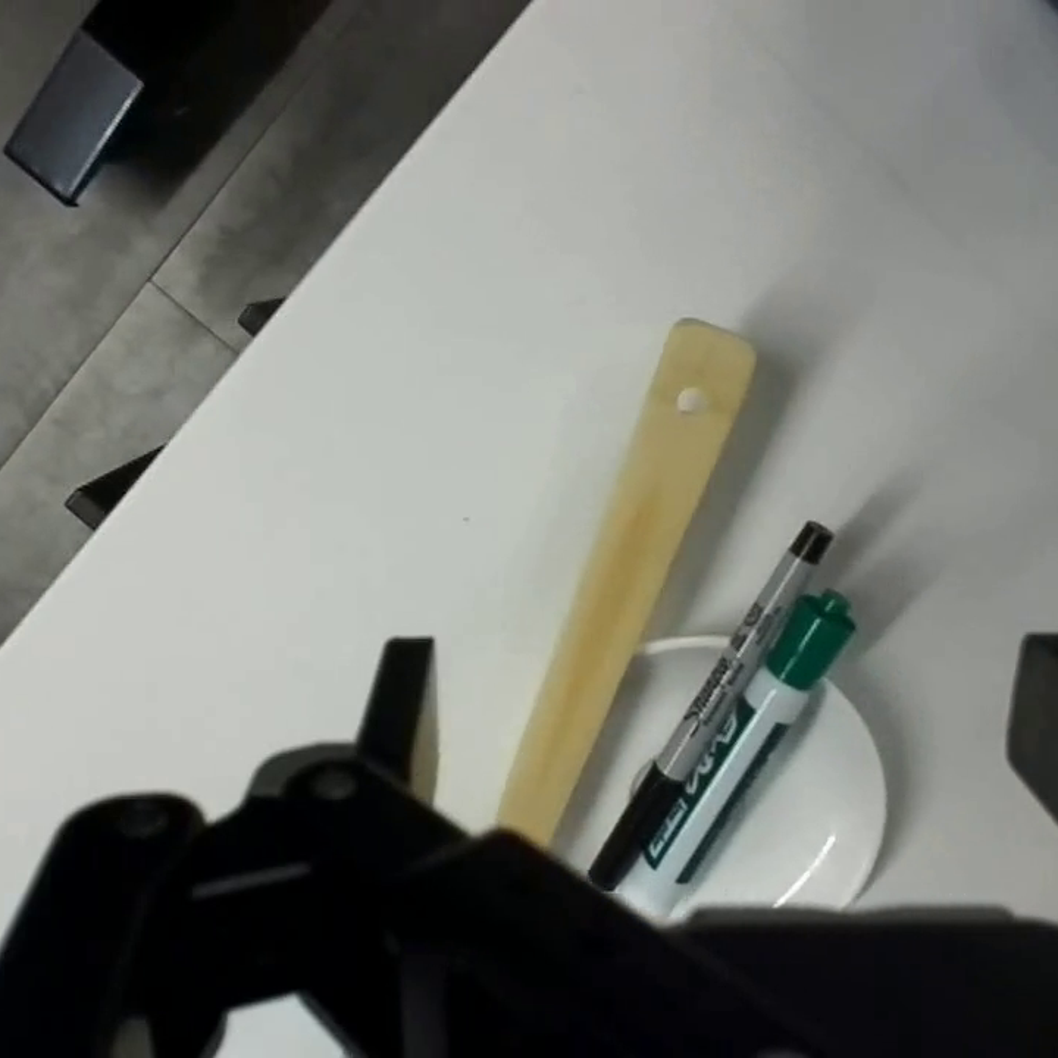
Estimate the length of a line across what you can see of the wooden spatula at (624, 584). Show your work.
Actual span: about 2.2 cm
Endpoints: (585, 570), (658, 597)
Apparent span = sqrt((658 - 585)^2 + (597 - 570)^2) = 78 px
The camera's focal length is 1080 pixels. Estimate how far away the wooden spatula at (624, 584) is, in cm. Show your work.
Distance = focal length * actual span / apparent span = 1080 * 2.2 / 78 = 30.5 cm
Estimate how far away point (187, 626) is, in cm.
34.0
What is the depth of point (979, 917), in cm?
9.7
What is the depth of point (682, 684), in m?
0.341
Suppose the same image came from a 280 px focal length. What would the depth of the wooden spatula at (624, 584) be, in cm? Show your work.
Distance = focal length * actual span / apparent span = 280 * 2.2 / 78 = 7.9 cm
